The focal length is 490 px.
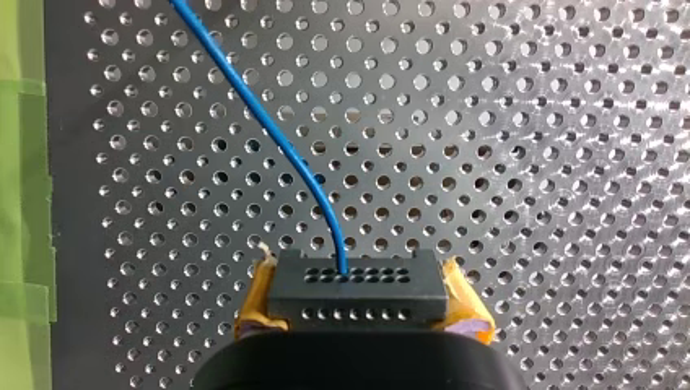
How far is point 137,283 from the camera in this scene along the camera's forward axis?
1.034 ft

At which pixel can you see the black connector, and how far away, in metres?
(358,285), 0.113 metres

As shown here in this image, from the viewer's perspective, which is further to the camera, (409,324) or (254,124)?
(254,124)

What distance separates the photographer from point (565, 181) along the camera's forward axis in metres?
0.302

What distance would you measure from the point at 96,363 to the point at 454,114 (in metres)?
0.283

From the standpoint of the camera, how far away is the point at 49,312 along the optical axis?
1.048ft

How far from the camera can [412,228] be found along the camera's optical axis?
308 millimetres

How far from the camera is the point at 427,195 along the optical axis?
0.995 ft

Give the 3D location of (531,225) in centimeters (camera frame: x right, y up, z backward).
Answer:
(11.5, -1.0, -30.8)

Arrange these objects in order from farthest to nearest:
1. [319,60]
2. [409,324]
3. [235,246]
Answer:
[235,246] > [319,60] > [409,324]

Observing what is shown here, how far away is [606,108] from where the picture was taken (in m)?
0.293

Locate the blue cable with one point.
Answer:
(277, 129)

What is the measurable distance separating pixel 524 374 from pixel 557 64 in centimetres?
20.1

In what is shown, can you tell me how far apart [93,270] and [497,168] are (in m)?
0.263

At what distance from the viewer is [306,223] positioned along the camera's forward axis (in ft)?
1.006

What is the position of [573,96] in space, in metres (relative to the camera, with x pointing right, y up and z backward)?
(0.134, 0.066, -0.291)

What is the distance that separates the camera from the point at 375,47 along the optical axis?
0.930ft

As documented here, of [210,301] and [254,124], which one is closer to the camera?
[254,124]

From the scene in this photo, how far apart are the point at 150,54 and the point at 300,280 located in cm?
22.4
